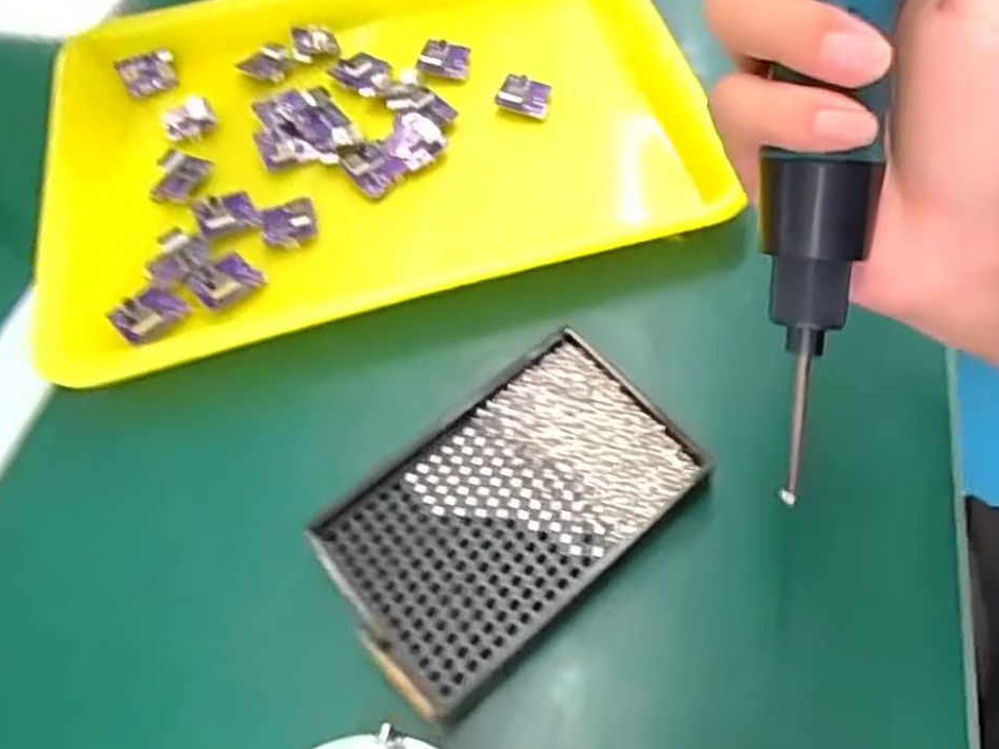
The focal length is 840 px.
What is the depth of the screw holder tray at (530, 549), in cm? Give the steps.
Edges: (362, 643), (632, 384)
Real size ≈ 14.9 cm
Size in the image = √((632 − 362)² + (643 − 384)²) = 374 px
Distance = focal length × real size ÷ size in the image = 840 × 14.9 ÷ 374 = 33.5 cm
